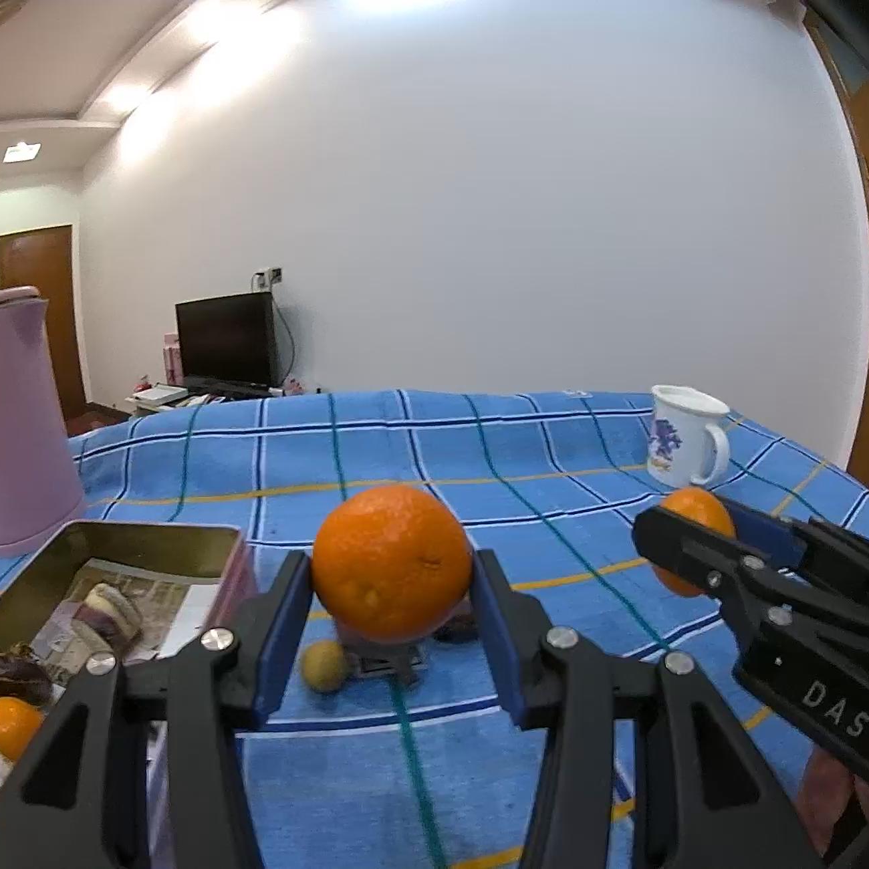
9 cm: is the large orange @ (392, 562) wider than that?
A) No B) Yes
Answer: A
what is distance of the white mug @ (689, 442) to the camera
A) 17.0 cm B) 8.3 cm C) 34.9 cm D) 4.0 cm
Answer: C
From where this photo was taken, how far away is the blue checked cloth @ (329, 783)?
A) 19.4 cm B) 13.0 cm
Answer: B
In this picture, how far from the camera is the large orange @ (392, 562)?
A) 10.2 cm B) 20.7 cm C) 42.1 cm
Answer: A
